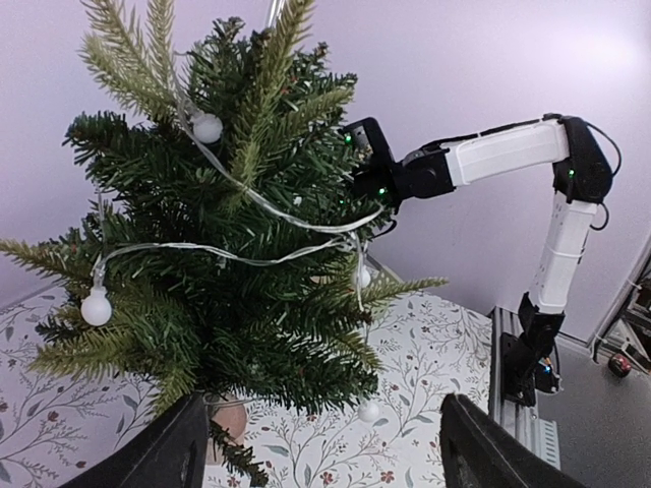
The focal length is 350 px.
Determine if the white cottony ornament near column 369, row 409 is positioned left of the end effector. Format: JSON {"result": false}
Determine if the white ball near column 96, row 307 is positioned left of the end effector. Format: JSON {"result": true}
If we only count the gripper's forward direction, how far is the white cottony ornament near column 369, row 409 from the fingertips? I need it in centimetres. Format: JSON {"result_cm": 21.4}
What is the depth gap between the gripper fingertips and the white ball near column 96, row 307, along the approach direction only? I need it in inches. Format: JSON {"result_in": 1.9}
